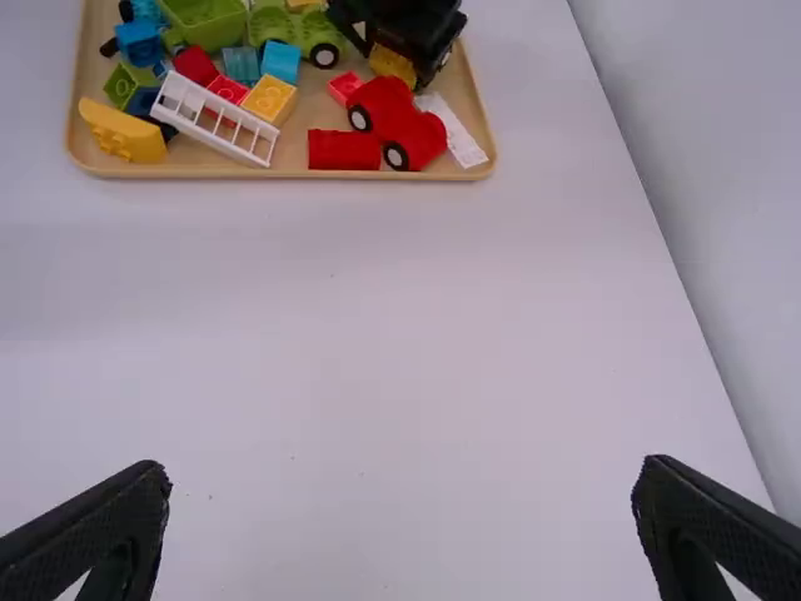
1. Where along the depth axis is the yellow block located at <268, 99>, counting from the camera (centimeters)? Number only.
43.4
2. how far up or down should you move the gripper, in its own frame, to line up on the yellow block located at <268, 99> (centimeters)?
up by 4.9
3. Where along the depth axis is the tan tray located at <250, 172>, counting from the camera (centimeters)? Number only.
41.4
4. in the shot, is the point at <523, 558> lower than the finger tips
yes
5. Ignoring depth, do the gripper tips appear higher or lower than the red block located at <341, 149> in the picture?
lower
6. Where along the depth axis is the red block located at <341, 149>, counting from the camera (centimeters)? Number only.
43.1
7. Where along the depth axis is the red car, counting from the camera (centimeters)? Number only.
44.8
